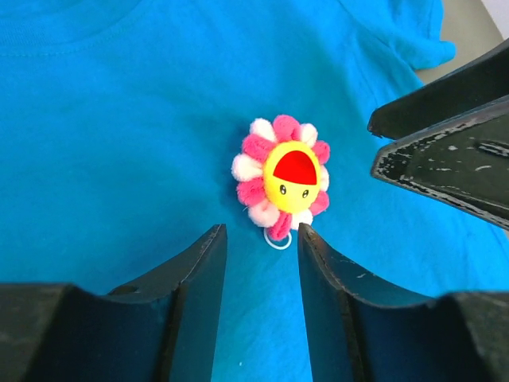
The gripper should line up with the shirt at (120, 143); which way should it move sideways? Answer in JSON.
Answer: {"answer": "left"}
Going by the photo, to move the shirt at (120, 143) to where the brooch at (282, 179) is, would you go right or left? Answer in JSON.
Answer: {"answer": "right"}
